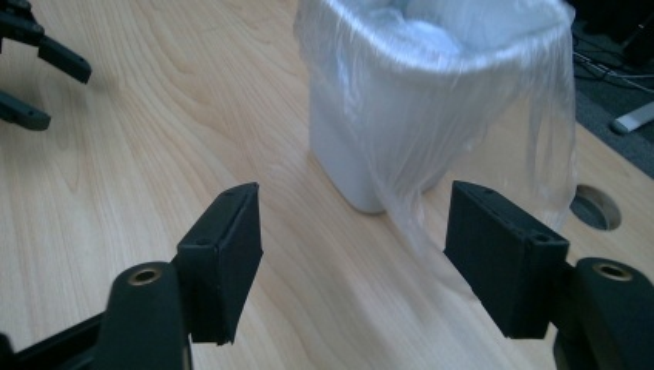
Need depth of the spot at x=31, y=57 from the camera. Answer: 34.8 centimetres
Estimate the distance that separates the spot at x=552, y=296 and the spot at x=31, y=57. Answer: 47.8 centimetres
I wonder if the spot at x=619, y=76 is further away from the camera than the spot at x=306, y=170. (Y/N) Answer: Y
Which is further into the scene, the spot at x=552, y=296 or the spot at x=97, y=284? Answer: The spot at x=97, y=284
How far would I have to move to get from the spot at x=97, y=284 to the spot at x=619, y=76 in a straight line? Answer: 210.5 centimetres
